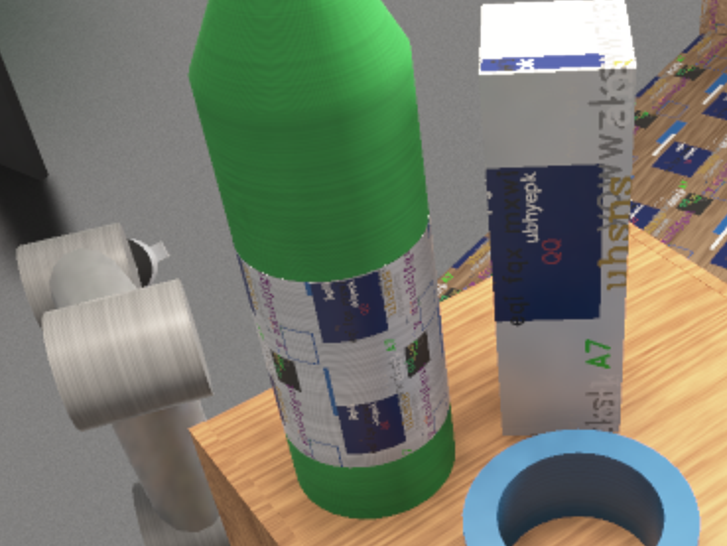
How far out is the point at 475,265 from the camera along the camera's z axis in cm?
155.2

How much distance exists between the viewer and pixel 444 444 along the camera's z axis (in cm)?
53.7

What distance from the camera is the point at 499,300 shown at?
51.2 centimetres

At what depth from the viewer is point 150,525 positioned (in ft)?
3.256

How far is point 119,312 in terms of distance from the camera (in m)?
0.819

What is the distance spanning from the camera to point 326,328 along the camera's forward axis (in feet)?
1.509

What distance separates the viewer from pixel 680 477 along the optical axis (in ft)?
1.537

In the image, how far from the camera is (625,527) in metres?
0.506
